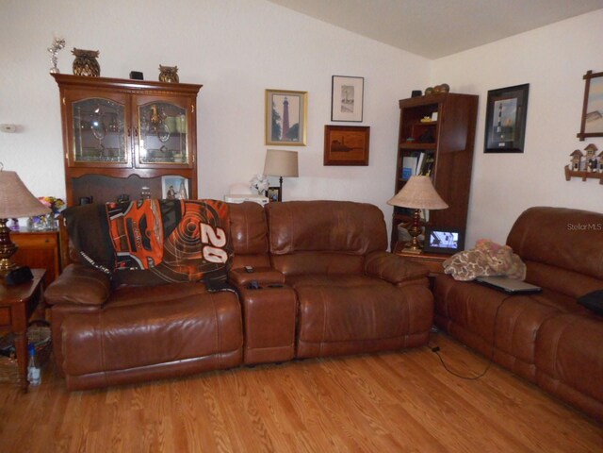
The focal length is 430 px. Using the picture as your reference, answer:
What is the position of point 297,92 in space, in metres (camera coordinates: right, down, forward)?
(-0.04, -1.31, 4.25)

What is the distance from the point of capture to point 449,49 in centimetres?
415

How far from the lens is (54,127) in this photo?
3.68 metres

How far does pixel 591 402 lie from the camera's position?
80.0 inches

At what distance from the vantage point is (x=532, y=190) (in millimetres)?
3385

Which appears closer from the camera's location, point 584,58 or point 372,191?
point 584,58

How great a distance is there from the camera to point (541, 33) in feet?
10.7

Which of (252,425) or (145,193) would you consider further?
(145,193)

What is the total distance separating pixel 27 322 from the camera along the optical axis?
2.21 metres

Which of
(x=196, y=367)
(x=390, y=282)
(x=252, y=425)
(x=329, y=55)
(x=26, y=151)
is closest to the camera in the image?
(x=252, y=425)

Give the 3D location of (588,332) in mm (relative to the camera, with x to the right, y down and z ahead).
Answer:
(1370, 506, 2074)

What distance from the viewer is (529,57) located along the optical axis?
11.0 feet

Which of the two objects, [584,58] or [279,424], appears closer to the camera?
[279,424]

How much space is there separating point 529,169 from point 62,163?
12.7 ft

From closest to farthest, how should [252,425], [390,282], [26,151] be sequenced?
[252,425] < [390,282] < [26,151]

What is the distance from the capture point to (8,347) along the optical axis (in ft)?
8.34

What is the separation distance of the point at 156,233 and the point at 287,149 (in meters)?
1.92

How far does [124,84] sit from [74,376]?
220 centimetres

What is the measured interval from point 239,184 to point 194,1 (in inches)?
65.5

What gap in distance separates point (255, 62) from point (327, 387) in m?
3.02

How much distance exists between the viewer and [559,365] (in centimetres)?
216

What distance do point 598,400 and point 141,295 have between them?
2.36 metres

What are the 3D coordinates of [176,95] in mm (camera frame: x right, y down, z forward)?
(-1013, -1059, 3523)
